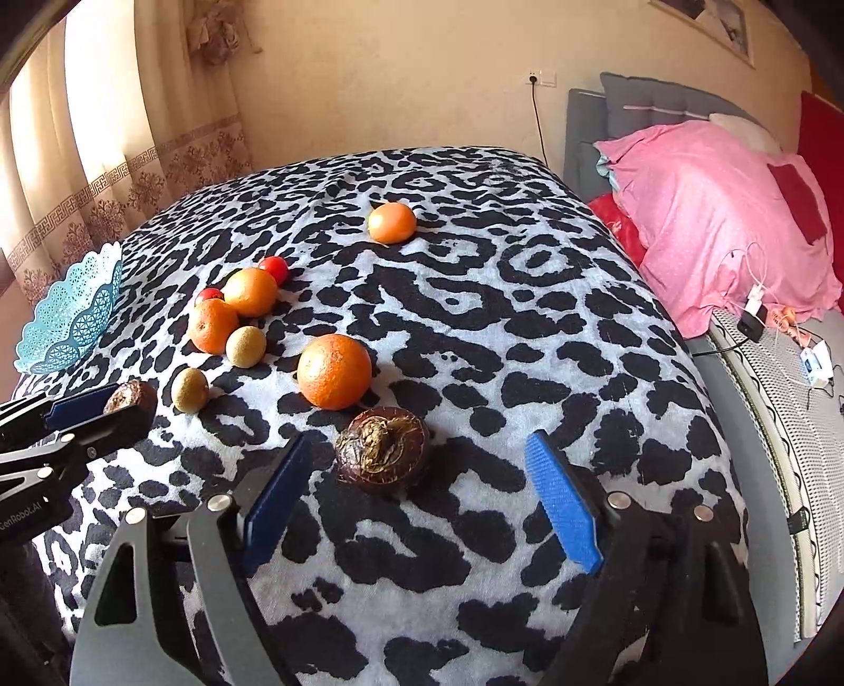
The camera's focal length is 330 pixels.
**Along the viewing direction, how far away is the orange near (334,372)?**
148 mm.

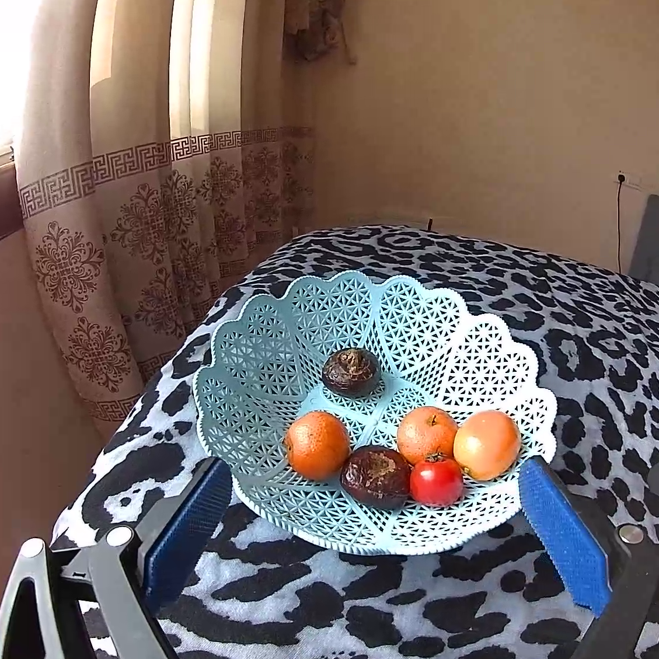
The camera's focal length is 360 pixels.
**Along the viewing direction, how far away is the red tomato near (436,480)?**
178 mm.

